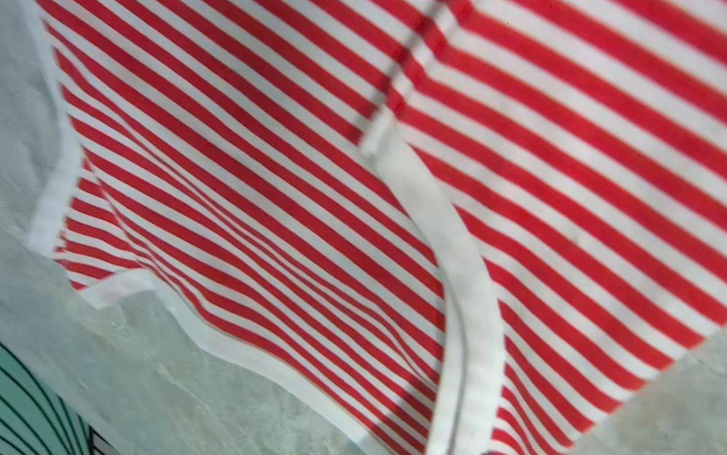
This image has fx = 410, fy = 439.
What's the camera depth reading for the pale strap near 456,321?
Roughly 14.5 cm.
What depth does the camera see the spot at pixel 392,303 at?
Depth: 16.1 cm.
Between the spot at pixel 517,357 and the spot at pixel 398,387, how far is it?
Roughly 5.6 cm in a straight line.
